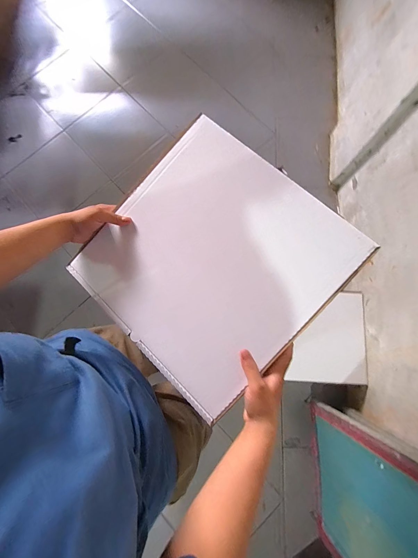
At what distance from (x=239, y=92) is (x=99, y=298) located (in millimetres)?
1850

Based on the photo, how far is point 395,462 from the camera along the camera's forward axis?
65.8 centimetres

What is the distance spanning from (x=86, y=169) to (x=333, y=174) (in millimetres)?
1450

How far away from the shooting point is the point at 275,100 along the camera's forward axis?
169.5 centimetres

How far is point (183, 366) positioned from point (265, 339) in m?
0.135

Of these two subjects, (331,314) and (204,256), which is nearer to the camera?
(204,256)

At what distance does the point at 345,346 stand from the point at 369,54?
134.7 cm

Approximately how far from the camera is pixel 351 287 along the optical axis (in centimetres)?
113.5

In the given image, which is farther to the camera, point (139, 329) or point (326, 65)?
point (326, 65)

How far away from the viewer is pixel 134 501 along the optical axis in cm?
24.5

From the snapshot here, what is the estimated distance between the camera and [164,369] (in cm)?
40.9

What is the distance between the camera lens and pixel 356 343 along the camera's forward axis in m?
1.096

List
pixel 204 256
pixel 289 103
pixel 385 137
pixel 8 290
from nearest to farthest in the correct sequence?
1. pixel 204 256
2. pixel 385 137
3. pixel 8 290
4. pixel 289 103

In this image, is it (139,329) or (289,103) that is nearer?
(139,329)

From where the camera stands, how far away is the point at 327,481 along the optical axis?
0.986m

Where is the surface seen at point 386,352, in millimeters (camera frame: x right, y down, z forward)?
(649, 269, 946)

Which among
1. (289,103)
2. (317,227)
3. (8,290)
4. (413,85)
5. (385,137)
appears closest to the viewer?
(317,227)

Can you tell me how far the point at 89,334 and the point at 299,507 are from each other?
1318 mm

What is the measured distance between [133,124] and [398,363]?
5.935 feet

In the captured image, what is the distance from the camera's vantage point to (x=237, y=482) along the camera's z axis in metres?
0.314

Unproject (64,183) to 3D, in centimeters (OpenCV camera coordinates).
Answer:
(-89.0, -58.5, 158.5)

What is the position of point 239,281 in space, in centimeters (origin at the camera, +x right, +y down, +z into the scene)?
(5.1, 0.4, 43.1)

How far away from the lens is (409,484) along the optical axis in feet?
2.388
